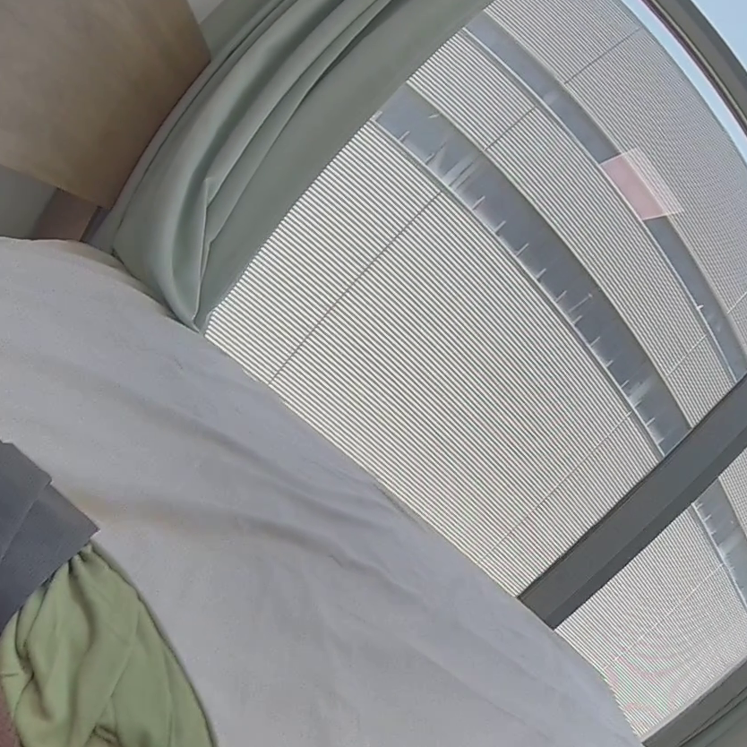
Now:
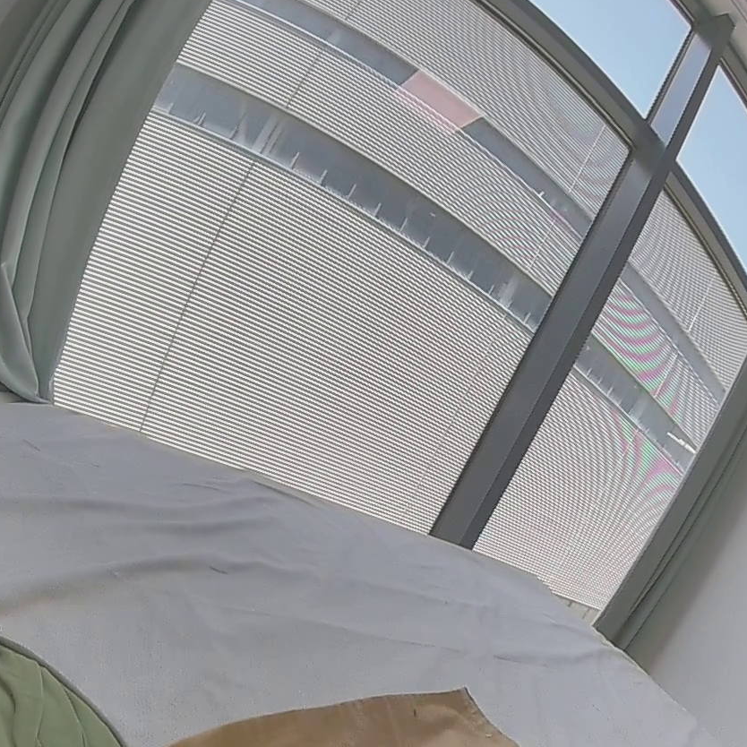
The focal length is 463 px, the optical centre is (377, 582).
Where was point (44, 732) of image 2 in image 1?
[121, 692]
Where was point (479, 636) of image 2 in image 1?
[561, 725]
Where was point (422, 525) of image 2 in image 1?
[510, 593]
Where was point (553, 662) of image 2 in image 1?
out of view
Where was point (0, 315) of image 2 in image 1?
[186, 228]
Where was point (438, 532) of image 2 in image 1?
[525, 604]
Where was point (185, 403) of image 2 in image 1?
[331, 385]
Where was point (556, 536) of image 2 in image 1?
[636, 644]
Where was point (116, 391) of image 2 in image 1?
[268, 349]
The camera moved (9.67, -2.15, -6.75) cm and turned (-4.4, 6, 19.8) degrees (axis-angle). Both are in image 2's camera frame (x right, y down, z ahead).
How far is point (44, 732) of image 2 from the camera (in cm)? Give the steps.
Match in image 1: (121, 692)
Lens distortion: too large to triangulate
Depth by eye ≈ 23.4 cm
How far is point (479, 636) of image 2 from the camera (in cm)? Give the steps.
Match in image 1: (561, 725)
Lens distortion: too large to triangulate
Depth by eye ≈ 83.6 cm
